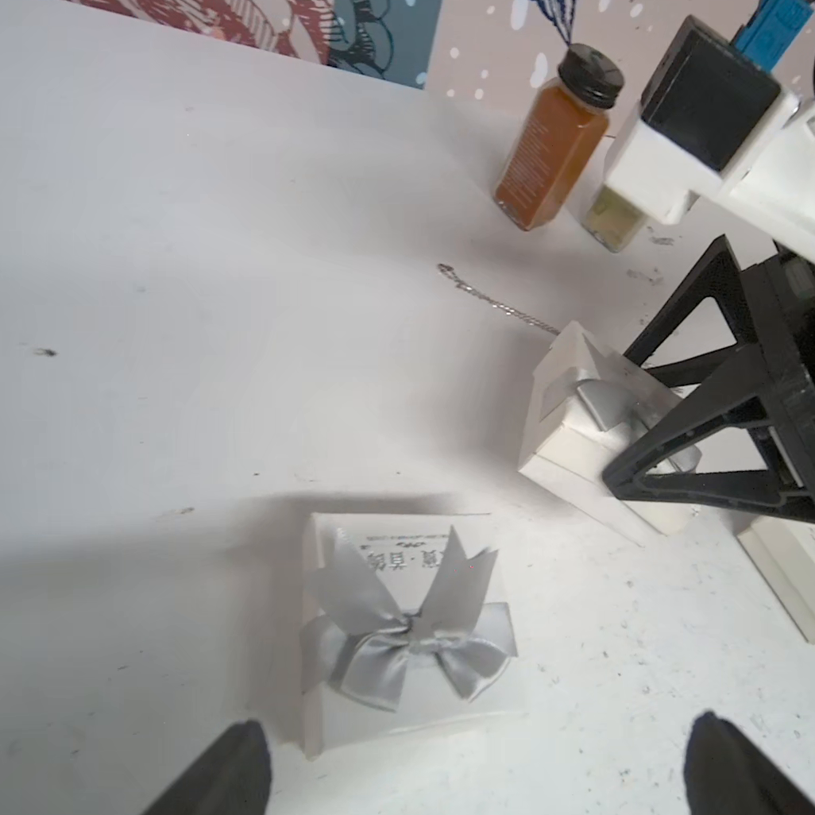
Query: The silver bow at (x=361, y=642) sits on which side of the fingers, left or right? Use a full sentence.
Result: From the hand's current position, the silver bow at (x=361, y=642) is to the left.
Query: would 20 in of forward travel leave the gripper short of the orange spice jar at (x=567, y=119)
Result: no
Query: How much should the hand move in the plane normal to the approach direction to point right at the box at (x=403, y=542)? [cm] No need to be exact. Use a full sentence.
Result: The in-plane displacement from the gripper axis to the box at (x=403, y=542) amounts to 3 cm to the left and 4 cm down.
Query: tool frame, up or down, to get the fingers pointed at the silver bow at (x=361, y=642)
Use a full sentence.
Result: To aim directly at the silver bow at (x=361, y=642), the end effector must shift, in its own frame, down.
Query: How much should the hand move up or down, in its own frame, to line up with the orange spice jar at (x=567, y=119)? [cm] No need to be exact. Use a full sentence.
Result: The TCP, moving up or down in the gripper frame to center on the orange spice jar at (x=567, y=119), needs to go 11 cm up.
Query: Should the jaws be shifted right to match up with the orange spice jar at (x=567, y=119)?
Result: yes
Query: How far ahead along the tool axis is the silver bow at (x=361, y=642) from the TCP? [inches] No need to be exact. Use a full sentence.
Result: Along where the gripper points, the separation between its tips and the silver bow at (x=361, y=642) is 3 in.
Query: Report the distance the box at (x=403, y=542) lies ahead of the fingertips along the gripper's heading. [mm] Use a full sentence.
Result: To be level with the box at (x=403, y=542), the gripper must still advance 104 mm.
